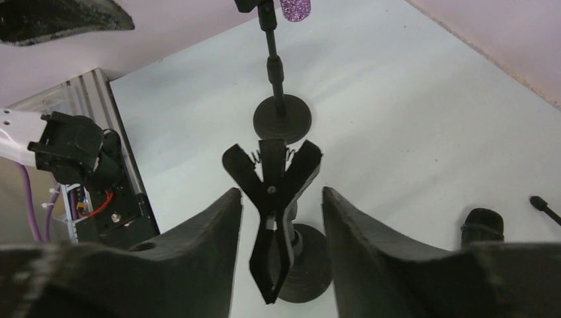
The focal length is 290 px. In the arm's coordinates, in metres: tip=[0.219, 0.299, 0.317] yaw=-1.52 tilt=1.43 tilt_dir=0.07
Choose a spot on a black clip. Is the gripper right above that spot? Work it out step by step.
Black clip: at (273, 193)
Going straight down, the gripper lands at: (281, 192)
Gap right in the image ≈ -0.003 m
Gap up in the image ≈ -0.004 m
Image right, in the arm's axes = (cos(yaw), sin(yaw)) = (cos(-1.52), sin(-1.52)) = (0.051, -0.999)
Image up, in the arm's axes = (-sin(yaw), cos(yaw)) = (0.999, 0.051)
Move = gap right × image right + gap up × image up = -0.003 × (0.051, -0.999) + (-0.004) × (0.999, 0.051) = (-0.004, 0.003) m
Target = tip + move = (0.219, 0.299) + (-0.004, 0.003) = (0.215, 0.302) m
Distance to move = √((-0.004)² + 0.003²) = 0.005 m
Lined up (within 0.02 m)? 0.005 < 0.02, so yes
